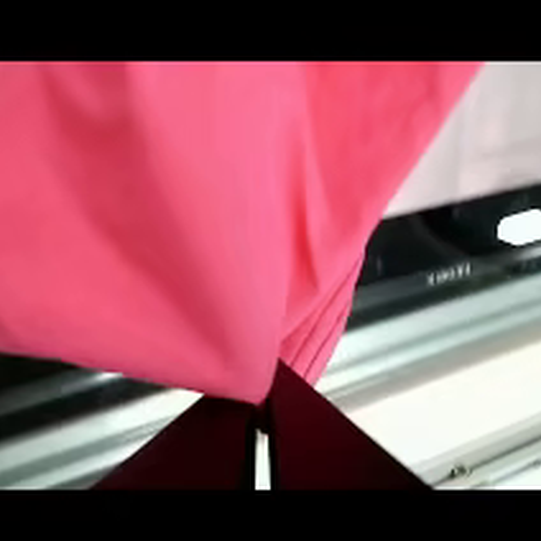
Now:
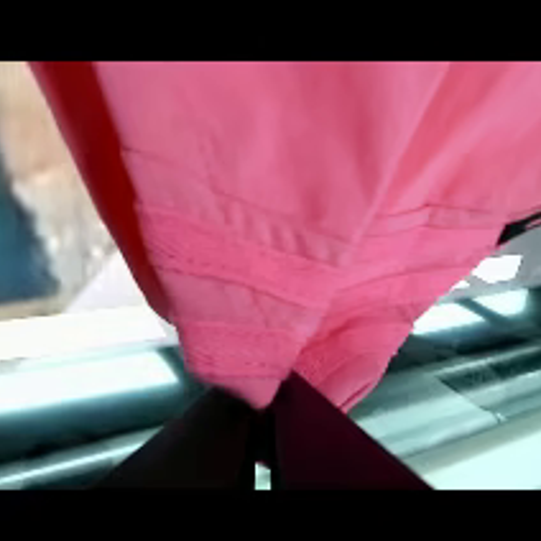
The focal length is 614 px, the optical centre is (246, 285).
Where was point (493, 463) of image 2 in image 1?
[475, 387]
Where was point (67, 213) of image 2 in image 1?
out of view
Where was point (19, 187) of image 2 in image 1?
out of view
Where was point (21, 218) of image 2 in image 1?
out of view
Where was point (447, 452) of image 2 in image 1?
[411, 379]
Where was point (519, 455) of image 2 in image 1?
[507, 377]
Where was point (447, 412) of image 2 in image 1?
[397, 337]
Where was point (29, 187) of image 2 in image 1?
out of view
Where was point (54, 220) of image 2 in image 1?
out of view
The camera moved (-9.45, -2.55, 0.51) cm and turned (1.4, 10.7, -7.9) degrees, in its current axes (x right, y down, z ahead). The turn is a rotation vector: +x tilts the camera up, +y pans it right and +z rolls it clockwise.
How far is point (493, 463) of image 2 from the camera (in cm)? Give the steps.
Same point in image 1: (475, 387)
Lens distortion: small
Corrected for the turn = (475, 387) rotated by (-1.4, -10.7, 7.9) degrees = (336, 419)
Disparity in x = 336 - 493 = -157 px
Pixels from centre = 336 - 246 = 90 px
Depth = (focal length * move right - pixels from centre * move ahead) / disparity = (614 * (-9.45) - 90 * 0.51) / (-157) = (-5802.3 - 45.9) / (-157) = -5848.2 / (-157) = 37.2 cm
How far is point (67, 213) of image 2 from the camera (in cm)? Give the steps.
Same point in image 1: out of view, so can't triangulate
Estimated depth ~ 17.9 cm
